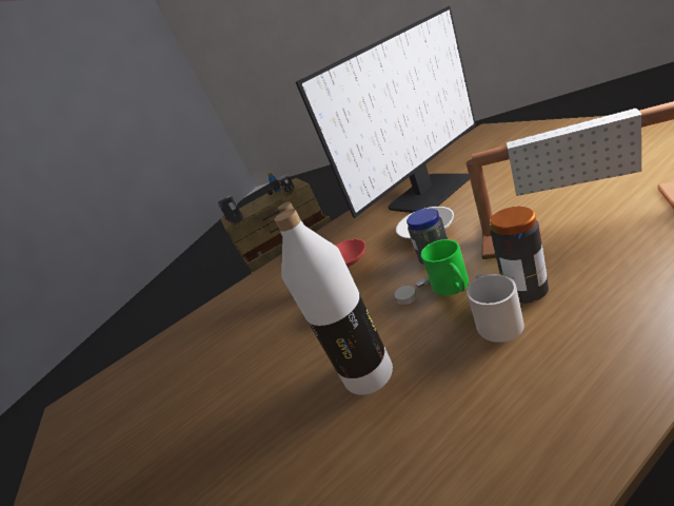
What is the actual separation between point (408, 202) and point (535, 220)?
0.55m

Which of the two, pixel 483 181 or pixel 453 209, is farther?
pixel 453 209

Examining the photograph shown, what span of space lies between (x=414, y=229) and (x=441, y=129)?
1.567 feet

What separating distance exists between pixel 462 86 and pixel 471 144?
246mm

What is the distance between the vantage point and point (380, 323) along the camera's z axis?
69.8 centimetres

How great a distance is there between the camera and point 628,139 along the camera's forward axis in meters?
0.59

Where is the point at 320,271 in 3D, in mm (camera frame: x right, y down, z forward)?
(-21, 24, 466)

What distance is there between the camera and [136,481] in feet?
2.01

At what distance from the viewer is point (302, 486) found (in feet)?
1.60

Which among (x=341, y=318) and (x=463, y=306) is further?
(x=463, y=306)

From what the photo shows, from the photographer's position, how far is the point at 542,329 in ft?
1.78

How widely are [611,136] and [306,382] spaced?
66.0 cm

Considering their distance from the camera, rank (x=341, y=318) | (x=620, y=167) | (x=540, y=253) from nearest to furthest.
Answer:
(x=341, y=318) → (x=540, y=253) → (x=620, y=167)

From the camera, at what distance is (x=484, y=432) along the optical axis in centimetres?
45.3

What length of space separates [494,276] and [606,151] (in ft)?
0.97

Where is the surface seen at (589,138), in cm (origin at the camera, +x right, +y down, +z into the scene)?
(42.3, -19.2, 60.6)

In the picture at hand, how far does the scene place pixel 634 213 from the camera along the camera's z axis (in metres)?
0.67

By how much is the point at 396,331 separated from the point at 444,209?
388 mm

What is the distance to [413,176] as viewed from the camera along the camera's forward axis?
41.66 inches

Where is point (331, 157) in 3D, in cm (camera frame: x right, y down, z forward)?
(-1.4, -22.7, 86.1)

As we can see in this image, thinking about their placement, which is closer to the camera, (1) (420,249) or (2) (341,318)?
(2) (341,318)

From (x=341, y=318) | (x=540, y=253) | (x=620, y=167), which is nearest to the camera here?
(x=341, y=318)

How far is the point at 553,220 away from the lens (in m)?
0.75
